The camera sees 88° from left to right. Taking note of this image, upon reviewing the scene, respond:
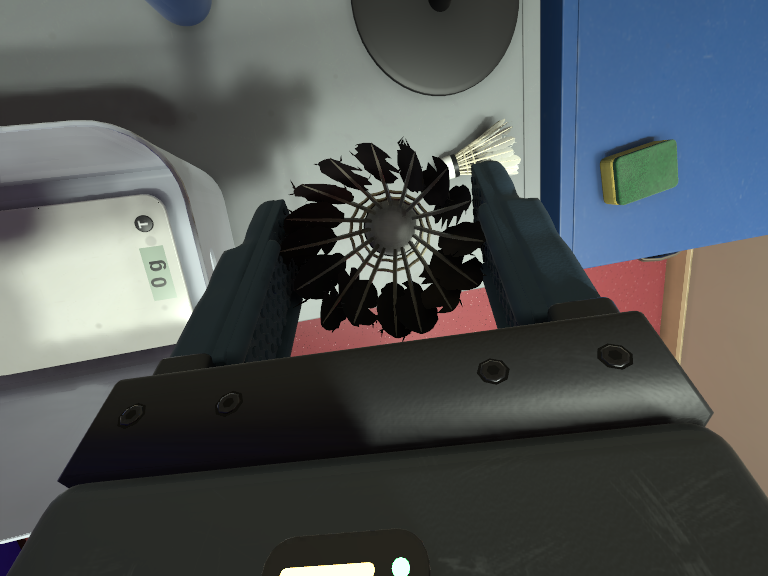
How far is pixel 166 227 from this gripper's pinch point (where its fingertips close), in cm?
36.5

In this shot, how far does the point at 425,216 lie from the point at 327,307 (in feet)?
0.197

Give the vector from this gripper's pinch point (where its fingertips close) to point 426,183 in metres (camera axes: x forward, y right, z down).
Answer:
(-0.005, 0.016, -0.011)

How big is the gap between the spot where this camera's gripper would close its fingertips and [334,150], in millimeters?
350

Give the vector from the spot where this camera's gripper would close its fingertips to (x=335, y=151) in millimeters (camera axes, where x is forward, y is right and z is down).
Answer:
(318, -56, -133)

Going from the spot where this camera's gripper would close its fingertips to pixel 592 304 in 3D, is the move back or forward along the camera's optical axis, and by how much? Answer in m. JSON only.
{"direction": "back", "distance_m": 0.073}

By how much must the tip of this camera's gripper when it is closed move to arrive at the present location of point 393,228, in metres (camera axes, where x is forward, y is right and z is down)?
(0.041, 0.005, -0.001)

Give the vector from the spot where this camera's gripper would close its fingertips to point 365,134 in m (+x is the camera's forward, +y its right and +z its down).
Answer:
(0.321, -0.021, -0.154)

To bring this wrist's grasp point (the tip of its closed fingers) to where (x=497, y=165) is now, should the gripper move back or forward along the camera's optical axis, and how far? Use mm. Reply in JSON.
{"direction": "back", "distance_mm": 19}

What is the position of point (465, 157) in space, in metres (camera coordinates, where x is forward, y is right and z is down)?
(0.475, 0.097, -0.155)

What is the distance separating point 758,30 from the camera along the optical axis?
1.815ft

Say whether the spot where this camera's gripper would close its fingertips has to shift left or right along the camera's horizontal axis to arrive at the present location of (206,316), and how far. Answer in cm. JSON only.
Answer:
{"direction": "left", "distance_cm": 4.4}

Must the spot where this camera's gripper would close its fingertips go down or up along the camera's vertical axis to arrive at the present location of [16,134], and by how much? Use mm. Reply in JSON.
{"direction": "up", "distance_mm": 56}

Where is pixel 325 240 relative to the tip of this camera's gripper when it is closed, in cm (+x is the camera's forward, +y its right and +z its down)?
(0.5, -2.2, 0.9)

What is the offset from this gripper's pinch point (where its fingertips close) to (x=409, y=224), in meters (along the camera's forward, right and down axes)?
(0.040, 0.013, -0.003)

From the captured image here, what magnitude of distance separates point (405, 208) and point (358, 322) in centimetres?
7.0

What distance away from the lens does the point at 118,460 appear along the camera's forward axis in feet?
0.204

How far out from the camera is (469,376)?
6.1 centimetres

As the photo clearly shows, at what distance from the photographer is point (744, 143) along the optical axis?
59.7 centimetres

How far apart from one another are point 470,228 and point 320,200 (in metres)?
0.053
